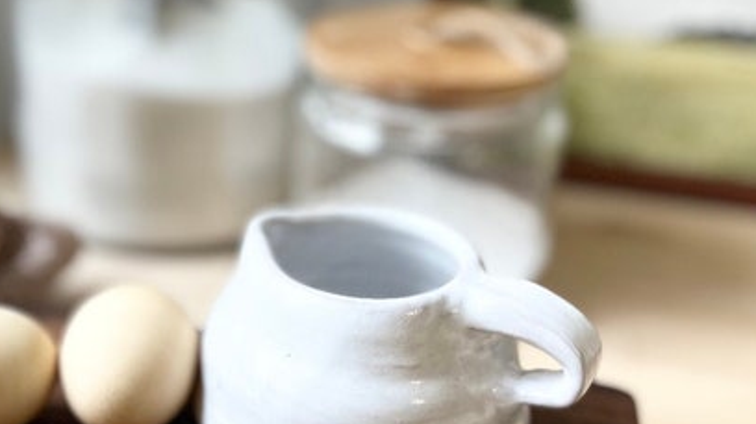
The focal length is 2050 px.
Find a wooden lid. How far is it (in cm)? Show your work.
Position in the image: (436, 52)
Edge pixels: (306, 47), (566, 56)
Apparent size = sqrt((566 - 306)^2 + (56 - 47)^2) = 260 px
Actual size: about 11.2 cm
Distance from the camera = focal length * actual size / apparent size = 2050 * 11.2 / 260 = 88.3 cm
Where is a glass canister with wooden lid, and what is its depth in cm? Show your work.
Position in the image: (438, 119)
Edge pixels: (308, 49), (553, 182)
Apparent size = sqrt((553 - 308)^2 + (182 - 49)^2) = 279 px
Actual size: about 12.3 cm
Distance from the camera = focal length * actual size / apparent size = 2050 * 12.3 / 279 = 90.4 cm
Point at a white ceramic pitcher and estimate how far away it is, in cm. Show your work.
Position in the image: (377, 363)
Edge pixels: (202, 356), (592, 374)
Apparent size = sqrt((592 - 202)^2 + (374 - 356)^2) = 390 px
Actual size: about 12.9 cm
Distance from the camera = focal length * actual size / apparent size = 2050 * 12.9 / 390 = 67.8 cm
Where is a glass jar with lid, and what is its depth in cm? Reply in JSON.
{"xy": [158, 28], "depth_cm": 93.4}
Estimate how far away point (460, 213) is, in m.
0.901
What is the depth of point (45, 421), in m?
0.732
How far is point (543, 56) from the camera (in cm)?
87.8
